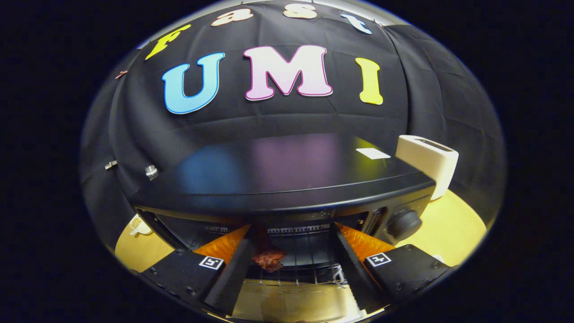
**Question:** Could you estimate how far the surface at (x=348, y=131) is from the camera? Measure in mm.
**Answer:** It's 608 mm away.

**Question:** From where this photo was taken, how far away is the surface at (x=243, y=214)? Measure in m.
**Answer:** Maybe 0.085 m.

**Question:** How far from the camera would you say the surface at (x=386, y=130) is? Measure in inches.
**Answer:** Roughly 24.6 in from the viewpoint.

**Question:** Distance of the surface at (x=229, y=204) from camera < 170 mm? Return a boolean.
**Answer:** True

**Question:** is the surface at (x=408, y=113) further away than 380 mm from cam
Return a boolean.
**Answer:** True

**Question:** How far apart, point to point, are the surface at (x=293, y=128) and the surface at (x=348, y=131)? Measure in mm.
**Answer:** My estimate is 248 mm.

